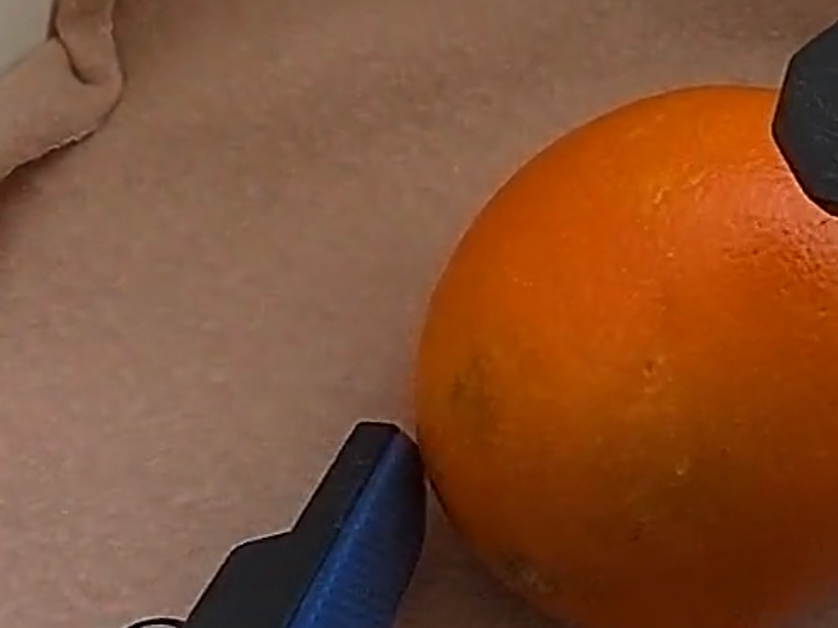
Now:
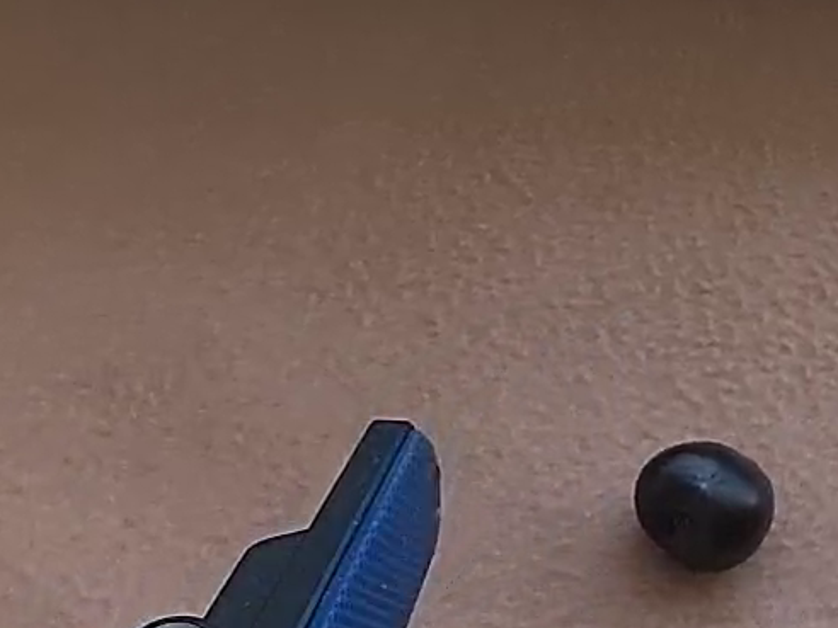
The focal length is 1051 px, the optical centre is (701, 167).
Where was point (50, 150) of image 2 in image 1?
out of view
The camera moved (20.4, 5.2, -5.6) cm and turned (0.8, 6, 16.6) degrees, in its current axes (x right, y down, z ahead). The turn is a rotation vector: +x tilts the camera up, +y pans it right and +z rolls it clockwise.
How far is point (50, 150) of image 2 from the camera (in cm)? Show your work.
In image 1: out of view, so can't triangulate
Depth by eye ≈ 21.5 cm
